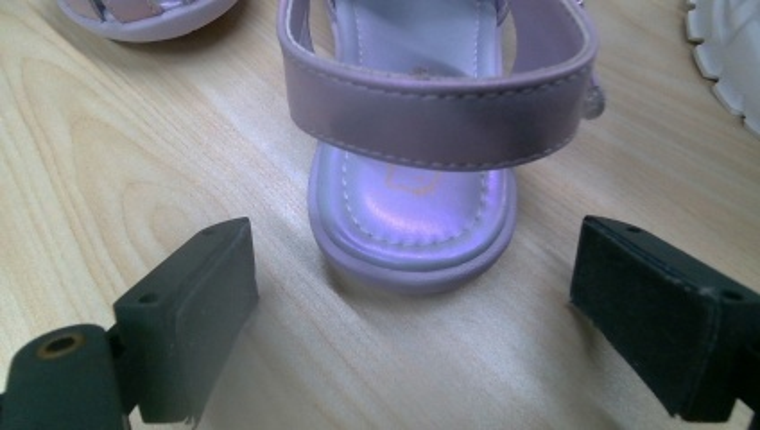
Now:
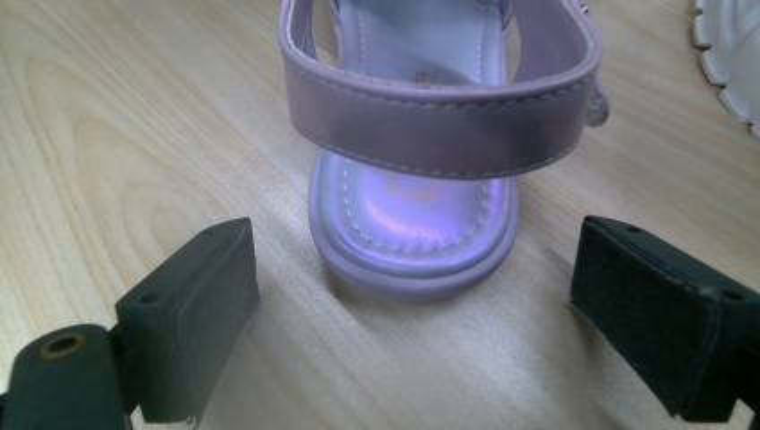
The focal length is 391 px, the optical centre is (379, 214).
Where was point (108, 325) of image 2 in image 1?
[106, 325]
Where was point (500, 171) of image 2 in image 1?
[499, 162]
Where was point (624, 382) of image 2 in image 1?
[623, 371]
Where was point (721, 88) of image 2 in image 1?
[714, 82]
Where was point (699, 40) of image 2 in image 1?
[692, 34]
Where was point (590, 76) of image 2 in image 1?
[587, 67]
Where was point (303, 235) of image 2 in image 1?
[303, 231]
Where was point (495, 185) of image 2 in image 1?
[493, 179]
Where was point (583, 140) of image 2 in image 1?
[579, 133]
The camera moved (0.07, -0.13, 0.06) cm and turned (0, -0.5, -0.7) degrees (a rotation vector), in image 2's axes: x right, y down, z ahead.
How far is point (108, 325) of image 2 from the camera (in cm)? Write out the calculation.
Match in image 1: (106, 325)
Lens distortion: small
With the camera's turn undone = (106, 325) rotated by (0, 0.5, 0.7) degrees = (110, 321)
Parallax in y = 321 − 325 = -4 px, too small to triangulate
Depth by eye ≈ 9.8 cm
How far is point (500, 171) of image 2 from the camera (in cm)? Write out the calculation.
Match in image 1: (499, 162)
Lens distortion: small
With the camera's turn undone = (499, 162) rotated by (0, 0.5, 0.7) degrees = (503, 163)
Parallax in y = 163 − 171 = -8 px, too small to triangulate
Depth by eye ≈ 6.2 cm
